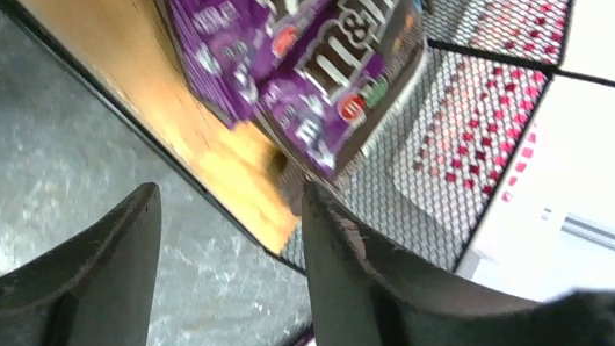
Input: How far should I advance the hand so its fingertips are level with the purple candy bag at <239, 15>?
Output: 4.2cm
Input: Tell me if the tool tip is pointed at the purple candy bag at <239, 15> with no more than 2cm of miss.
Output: no
